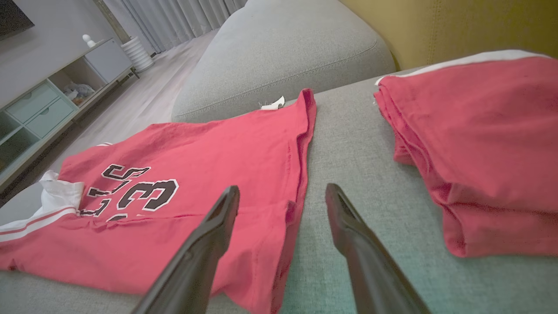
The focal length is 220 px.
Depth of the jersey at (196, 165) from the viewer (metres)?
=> That's 0.245 m.
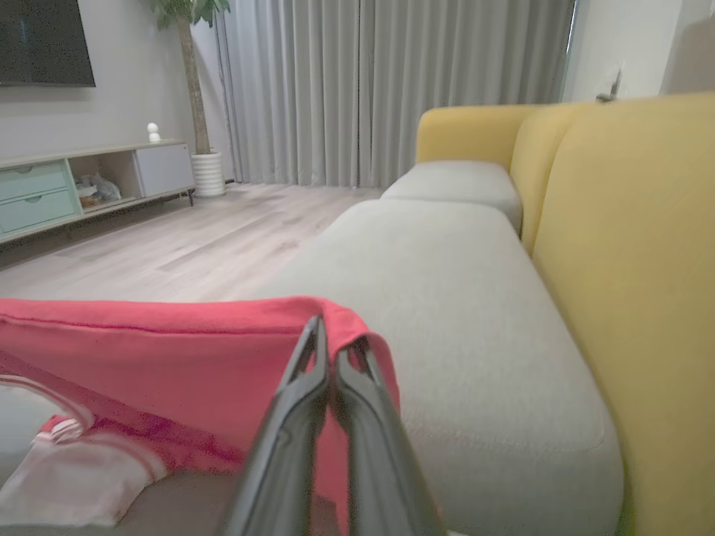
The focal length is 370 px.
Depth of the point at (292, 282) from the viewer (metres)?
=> That's 0.669 m.
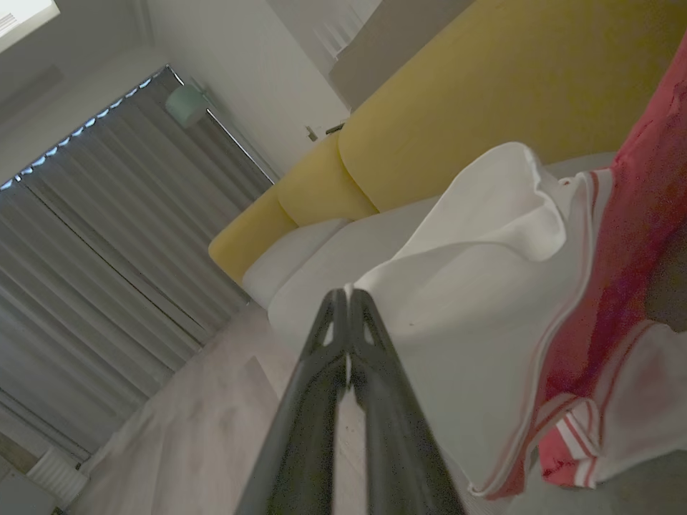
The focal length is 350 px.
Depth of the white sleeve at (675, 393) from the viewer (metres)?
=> That's 0.229 m.
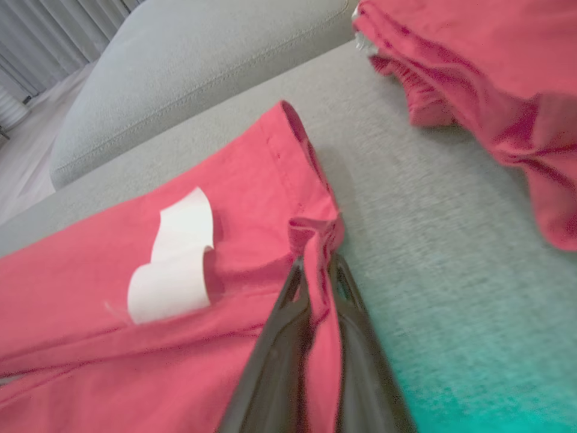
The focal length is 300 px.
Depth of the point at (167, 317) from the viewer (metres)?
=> That's 0.104 m.
